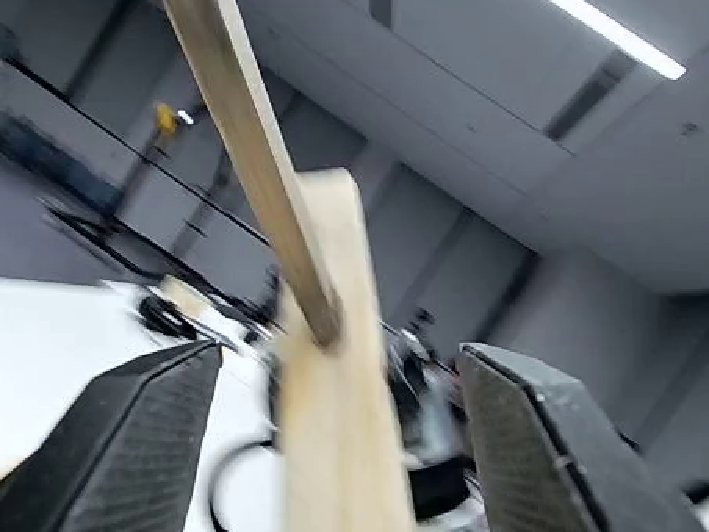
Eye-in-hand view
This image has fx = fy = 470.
How far is the surface at column 363, row 365 from me, looking through this camera?
1) 13.7cm
2) 6.6cm
3) 3.1cm

1) 13.7cm

Depth of the surface at column 606, row 442 from the viewer?
1) 9.2cm
2) 5.8cm
3) 22.9cm
4) 14.5cm

2) 5.8cm

What distance separates the surface at column 169, row 359 from the camera?
1) 24.9cm
2) 4.7cm
3) 8.2cm
4) 14.3cm

3) 8.2cm

Estimate how far from the lens the surface at column 108, row 485 is.
1) 8.2cm
2) 12.2cm
3) 5.5cm

3) 5.5cm

How far off is the surface at column 548, row 381 from whoever took this picture?
1) 4.5cm
2) 6.9cm

2) 6.9cm

